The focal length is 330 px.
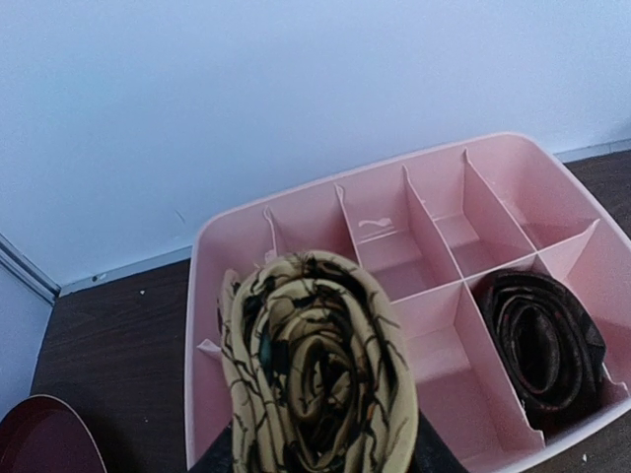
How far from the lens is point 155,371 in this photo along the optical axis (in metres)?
0.288

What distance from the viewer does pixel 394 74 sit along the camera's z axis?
0.901ft

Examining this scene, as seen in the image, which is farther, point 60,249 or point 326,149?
point 60,249

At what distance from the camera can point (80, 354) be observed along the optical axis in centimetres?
32.3

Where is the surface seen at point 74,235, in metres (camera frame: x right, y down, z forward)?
(-0.344, -0.015, 0.366)

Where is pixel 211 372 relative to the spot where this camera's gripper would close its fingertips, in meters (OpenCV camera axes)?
(-0.079, 0.034, 0.114)

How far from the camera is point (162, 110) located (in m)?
0.273

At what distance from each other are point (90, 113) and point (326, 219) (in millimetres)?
263

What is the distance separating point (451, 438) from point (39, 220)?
52.6 centimetres

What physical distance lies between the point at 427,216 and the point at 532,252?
8.6 cm

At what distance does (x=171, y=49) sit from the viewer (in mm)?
231

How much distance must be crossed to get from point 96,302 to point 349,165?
37.5 cm

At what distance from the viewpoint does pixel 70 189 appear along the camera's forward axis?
31.4 cm

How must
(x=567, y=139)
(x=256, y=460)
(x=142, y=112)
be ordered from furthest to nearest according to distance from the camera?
(x=567, y=139) > (x=142, y=112) > (x=256, y=460)

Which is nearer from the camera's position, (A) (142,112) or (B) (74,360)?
(A) (142,112)

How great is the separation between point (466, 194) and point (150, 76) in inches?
12.36

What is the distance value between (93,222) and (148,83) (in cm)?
21.0

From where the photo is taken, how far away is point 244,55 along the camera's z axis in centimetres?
24.8

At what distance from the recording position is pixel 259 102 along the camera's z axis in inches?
11.19

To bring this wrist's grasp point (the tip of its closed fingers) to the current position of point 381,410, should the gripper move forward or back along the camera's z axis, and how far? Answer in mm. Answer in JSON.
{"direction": "back", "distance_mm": 29}

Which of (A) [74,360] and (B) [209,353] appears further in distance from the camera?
(A) [74,360]

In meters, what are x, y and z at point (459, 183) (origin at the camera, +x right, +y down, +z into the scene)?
(0.127, -0.059, 0.290)

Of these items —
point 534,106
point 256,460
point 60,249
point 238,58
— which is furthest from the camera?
point 60,249

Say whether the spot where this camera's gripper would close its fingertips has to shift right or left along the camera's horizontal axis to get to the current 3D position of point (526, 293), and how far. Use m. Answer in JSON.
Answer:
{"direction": "right", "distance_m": 0.130}

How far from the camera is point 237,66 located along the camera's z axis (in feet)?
0.835

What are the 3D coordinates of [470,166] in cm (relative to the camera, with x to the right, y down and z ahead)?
(12.6, -7.0, 26.3)

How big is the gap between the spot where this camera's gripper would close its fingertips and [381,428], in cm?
3.6
